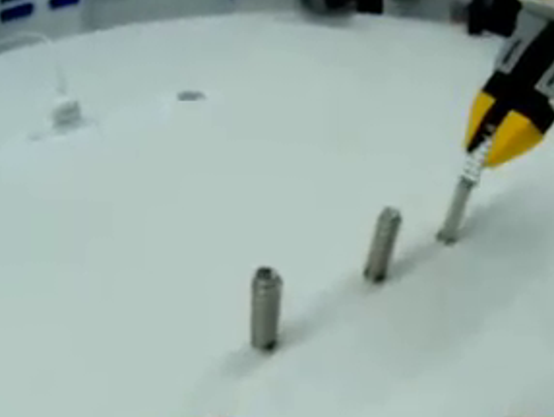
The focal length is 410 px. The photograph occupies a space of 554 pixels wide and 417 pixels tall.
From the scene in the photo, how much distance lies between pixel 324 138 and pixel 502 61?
22.5 centimetres

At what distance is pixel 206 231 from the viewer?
31.4cm

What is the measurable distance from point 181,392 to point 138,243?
130mm

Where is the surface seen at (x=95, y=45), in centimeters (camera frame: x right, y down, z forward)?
(-40.0, -34.3, 77.2)

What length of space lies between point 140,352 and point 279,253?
12.5cm

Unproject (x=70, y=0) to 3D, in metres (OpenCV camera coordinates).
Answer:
(-1.087, -1.028, 1.697)

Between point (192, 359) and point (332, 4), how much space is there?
43.28 inches

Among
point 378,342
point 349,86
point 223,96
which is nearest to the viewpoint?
point 378,342

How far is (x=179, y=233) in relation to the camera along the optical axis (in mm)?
311

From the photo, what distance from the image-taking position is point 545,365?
0.712ft

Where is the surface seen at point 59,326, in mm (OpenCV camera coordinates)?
(-144, 71, 231)

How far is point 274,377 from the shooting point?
0.22 metres

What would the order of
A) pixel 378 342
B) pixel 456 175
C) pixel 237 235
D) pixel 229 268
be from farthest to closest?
pixel 456 175
pixel 237 235
pixel 229 268
pixel 378 342

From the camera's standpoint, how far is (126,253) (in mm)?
290

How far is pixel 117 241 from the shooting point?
300 mm

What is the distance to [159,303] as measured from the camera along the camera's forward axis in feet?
0.83

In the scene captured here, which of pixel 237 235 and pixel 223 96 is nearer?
pixel 237 235

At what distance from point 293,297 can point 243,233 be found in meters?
0.07

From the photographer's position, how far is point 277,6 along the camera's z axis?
2394 mm

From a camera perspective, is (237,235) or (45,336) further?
(237,235)

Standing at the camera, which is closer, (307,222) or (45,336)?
(45,336)

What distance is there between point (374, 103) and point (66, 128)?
1.357 feet

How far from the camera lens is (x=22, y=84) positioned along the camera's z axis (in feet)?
1.94
